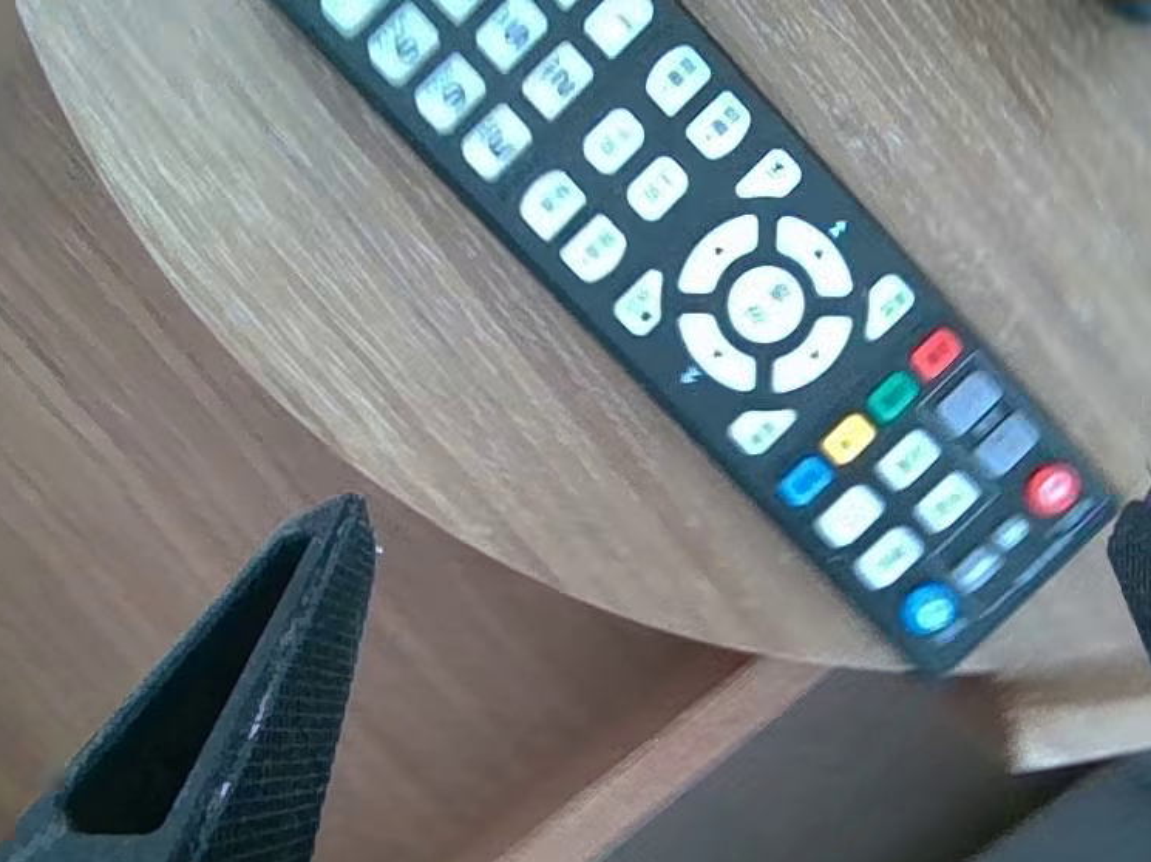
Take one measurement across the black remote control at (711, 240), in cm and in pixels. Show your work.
Real span ≈ 4.8 cm
Edge pixels: (604, 344), (807, 149)
Span in pixels = √((807 - 604)² + (344 - 149)²) = 281 px
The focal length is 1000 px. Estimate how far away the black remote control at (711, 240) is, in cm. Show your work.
Distance from the camera = focal length · real span / span in pixels = 1000 · 4.8 / 281 = 17.1 cm
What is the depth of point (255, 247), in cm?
18.7
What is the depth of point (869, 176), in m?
0.19
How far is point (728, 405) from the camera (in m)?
0.17
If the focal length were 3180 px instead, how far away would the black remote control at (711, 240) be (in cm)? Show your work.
Distance from the camera = focal length · real span / span in pixels = 3180 · 4.8 / 281 = 54.3 cm
